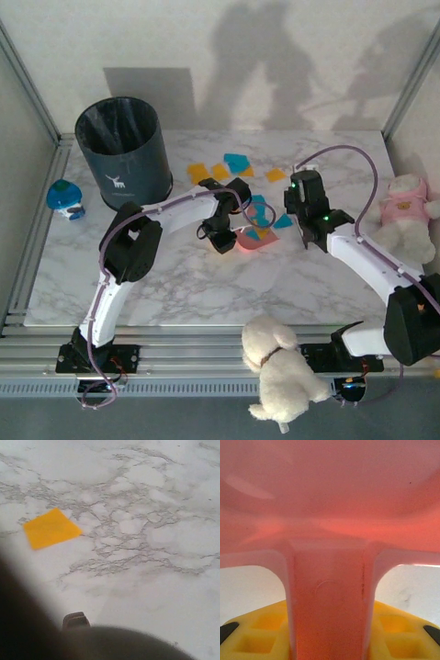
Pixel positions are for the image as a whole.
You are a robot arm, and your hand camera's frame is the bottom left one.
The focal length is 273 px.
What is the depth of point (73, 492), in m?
0.36
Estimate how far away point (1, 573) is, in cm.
29.3
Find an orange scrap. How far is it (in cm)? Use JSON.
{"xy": [52, 528], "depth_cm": 33.0}
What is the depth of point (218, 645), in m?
0.28
